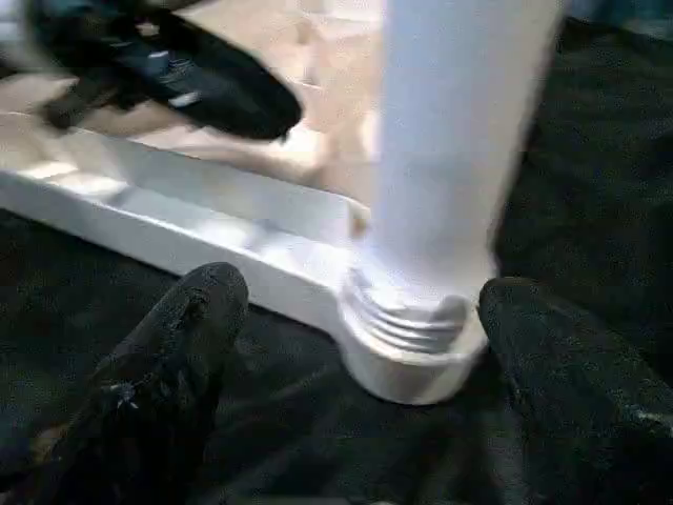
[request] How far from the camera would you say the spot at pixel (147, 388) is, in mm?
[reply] 70 millimeters
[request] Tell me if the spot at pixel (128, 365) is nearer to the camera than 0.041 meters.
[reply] no
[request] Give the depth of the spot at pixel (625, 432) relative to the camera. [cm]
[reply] 5.8 centimeters
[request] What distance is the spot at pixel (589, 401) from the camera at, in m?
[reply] 0.064 meters
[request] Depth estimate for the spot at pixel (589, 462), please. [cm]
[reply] 6.3 centimeters
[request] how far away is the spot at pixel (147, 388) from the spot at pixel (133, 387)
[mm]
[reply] 3 millimeters
